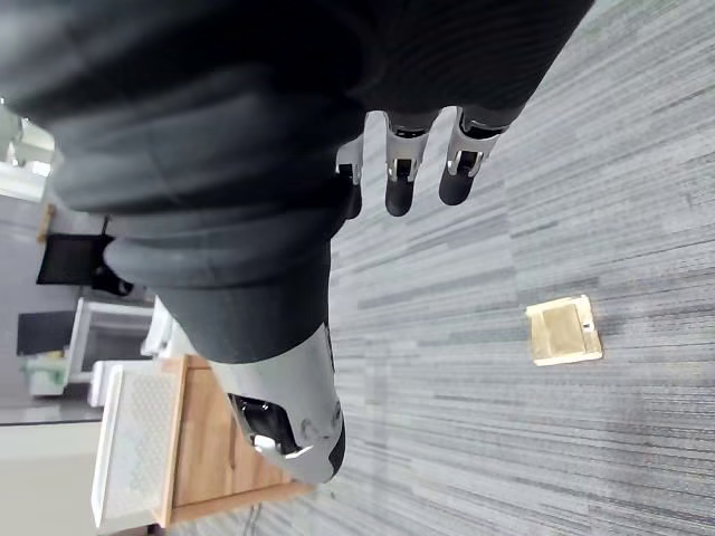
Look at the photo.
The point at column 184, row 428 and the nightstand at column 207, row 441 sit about 0.077 meters from each other.
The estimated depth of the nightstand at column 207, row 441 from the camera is 0.971 meters.
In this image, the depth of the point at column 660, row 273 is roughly 0.501 meters.
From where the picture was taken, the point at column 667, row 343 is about 0.485 meters away.
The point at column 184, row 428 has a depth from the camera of 0.942 meters.
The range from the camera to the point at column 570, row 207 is 0.616 meters.
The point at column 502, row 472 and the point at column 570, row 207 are 0.516 meters apart.
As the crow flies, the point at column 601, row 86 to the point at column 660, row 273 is 0.356 meters.
